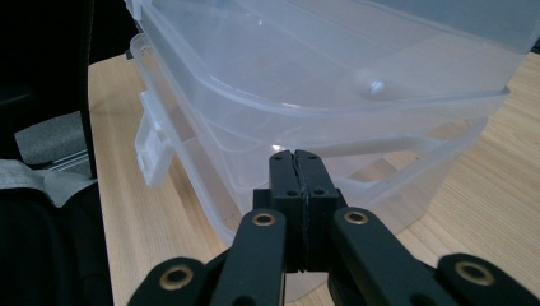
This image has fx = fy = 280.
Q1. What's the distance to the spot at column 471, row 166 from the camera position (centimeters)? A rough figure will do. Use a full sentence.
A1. The camera is separated from the spot at column 471, row 166 by 27 cm.

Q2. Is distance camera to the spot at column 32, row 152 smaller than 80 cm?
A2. no

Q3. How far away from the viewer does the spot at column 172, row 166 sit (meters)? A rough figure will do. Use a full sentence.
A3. The z-distance from the camera to the spot at column 172, row 166 is 0.31 m.

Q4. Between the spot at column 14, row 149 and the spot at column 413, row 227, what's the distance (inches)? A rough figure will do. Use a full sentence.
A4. The spot at column 14, row 149 and the spot at column 413, row 227 are 21 in apart.

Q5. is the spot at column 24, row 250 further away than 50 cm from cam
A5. no

